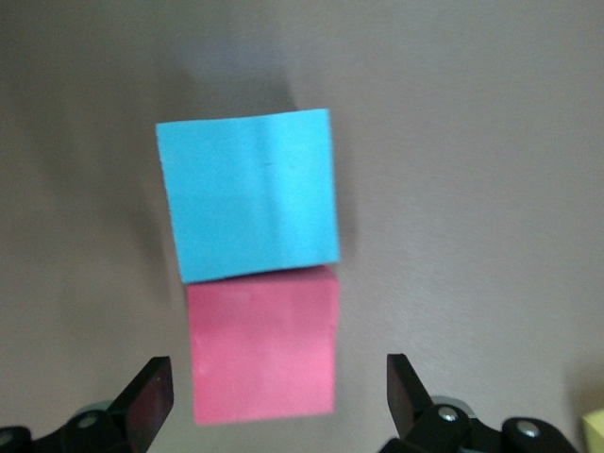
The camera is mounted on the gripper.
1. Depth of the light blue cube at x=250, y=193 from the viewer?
0.134 metres
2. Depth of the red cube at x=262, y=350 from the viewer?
0.147 metres
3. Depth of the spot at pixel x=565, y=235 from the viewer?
0.201 metres
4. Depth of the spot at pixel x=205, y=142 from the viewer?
0.131 metres
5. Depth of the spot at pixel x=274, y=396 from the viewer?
0.151 metres
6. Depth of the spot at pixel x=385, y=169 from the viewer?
0.194 metres
